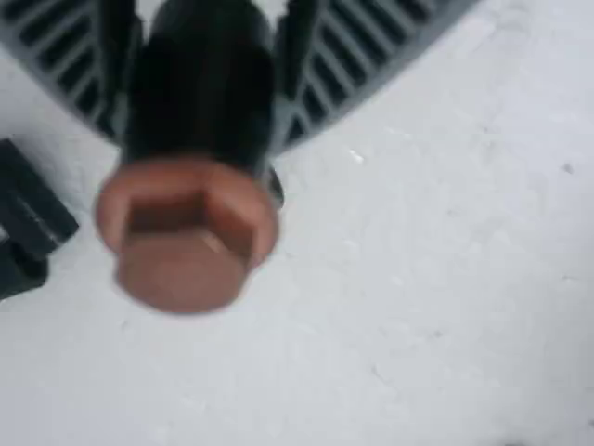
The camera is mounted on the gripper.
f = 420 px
**At what distance from the camera does the spot at column 265, row 374 appear, in cm?**
24.8

**The spot at column 221, row 385 is how far from the spot at column 52, row 389, in cm?**
9.8

**How far does the camera sit from the spot at column 153, row 364, in cm?**
24.7

**Estimate the distance from the camera to the spot at column 301, row 370. (Unit: cm)**
24.7

